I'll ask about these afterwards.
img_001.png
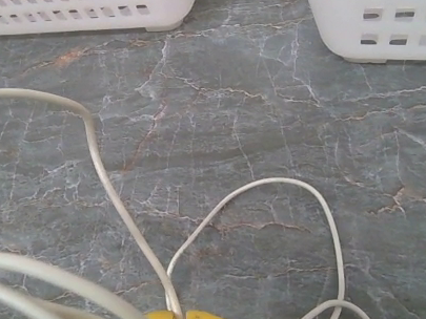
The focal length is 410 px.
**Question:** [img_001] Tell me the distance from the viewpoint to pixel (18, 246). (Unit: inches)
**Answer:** Roughly 6.5 inches

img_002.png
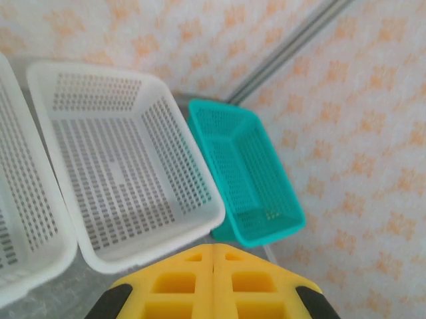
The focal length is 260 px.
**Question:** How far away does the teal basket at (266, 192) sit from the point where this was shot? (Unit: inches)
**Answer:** Roughly 28.3 inches

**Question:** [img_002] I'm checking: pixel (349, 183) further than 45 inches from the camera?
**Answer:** Nope

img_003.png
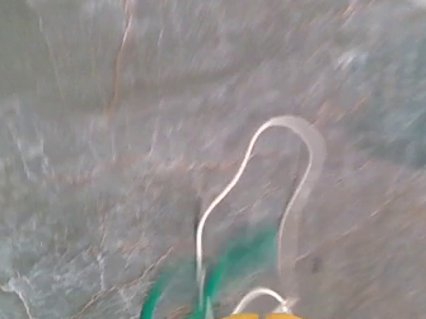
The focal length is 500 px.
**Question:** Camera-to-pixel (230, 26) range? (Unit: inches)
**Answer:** Roughly 7.0 inches

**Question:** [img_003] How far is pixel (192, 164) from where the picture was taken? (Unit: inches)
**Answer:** Roughly 7.0 inches

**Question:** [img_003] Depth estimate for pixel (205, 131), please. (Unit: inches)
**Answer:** Roughly 7.0 inches

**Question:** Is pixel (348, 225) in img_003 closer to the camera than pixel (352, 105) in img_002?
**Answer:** Yep

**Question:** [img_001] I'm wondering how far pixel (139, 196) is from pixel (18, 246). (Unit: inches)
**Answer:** Roughly 2.2 inches

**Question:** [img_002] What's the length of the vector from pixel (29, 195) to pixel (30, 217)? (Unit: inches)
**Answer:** Roughly 1.1 inches

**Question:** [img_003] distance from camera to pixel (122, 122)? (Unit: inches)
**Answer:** Roughly 6.1 inches

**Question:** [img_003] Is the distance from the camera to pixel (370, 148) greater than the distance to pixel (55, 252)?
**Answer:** Yep

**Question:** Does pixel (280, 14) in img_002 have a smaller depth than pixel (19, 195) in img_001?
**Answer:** Nope

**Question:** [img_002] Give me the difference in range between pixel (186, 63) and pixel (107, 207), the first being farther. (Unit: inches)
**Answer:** Roughly 5.4 inches

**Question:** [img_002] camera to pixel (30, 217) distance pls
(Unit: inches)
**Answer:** Roughly 13.9 inches

